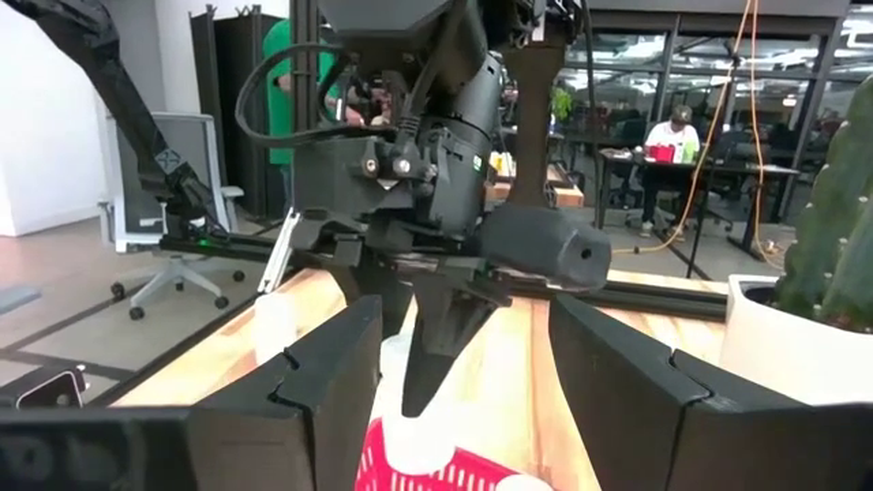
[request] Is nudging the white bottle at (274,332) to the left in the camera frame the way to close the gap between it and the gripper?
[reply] no
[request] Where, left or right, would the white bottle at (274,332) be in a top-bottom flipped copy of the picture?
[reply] left
